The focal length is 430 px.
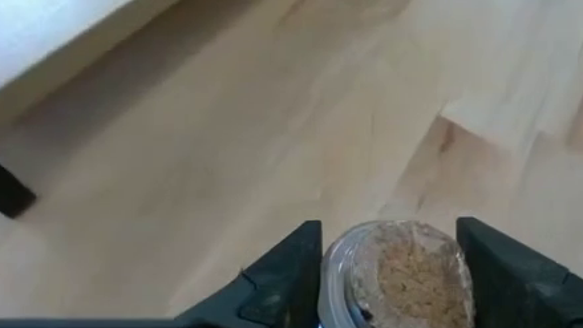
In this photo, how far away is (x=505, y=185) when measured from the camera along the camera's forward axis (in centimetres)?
16.9

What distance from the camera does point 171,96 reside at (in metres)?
0.18

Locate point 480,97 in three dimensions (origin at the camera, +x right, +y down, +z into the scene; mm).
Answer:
(88, -31, 192)

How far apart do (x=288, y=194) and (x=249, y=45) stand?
78 mm

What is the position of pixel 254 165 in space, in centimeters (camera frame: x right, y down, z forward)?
(-1.4, 0.1, 17.0)

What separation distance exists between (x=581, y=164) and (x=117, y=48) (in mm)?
210

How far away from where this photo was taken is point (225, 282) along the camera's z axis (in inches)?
5.78

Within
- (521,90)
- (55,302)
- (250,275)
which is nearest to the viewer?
(250,275)

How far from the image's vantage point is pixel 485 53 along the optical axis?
20.7 cm

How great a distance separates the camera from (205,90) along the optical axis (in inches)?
7.38

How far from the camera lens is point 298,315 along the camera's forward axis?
78 millimetres

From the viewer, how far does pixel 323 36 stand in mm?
207

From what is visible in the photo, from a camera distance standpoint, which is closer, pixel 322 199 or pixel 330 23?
pixel 322 199

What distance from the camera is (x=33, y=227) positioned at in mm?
155

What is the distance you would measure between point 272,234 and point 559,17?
20.3 cm

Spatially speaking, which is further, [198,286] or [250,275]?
[198,286]

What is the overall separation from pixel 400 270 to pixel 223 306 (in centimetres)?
3.8
